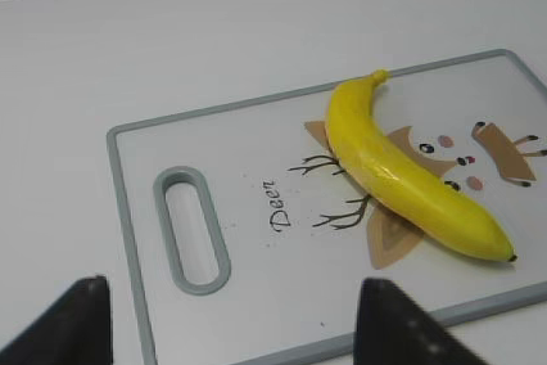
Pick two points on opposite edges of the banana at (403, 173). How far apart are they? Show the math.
Physical span: about 15.9 cm
Edges: (339, 85), (462, 252)
Span in the image = sqrt((462 - 339)^2 + (252 - 85)^2) = 207 px
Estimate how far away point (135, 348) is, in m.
0.400
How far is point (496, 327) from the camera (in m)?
0.406
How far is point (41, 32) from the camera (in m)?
0.618
